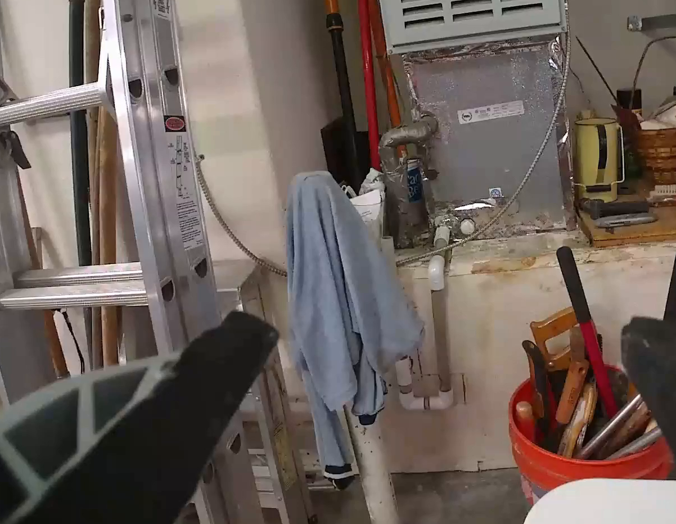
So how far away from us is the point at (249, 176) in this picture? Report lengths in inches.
47.2 in

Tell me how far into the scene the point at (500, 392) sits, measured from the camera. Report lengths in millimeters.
1262 mm

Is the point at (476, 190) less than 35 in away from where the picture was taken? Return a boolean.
false

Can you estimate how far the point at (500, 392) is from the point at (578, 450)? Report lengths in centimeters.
26.7 cm

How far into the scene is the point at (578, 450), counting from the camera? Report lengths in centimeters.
101.9 cm

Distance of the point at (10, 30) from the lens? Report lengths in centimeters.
120.4 cm

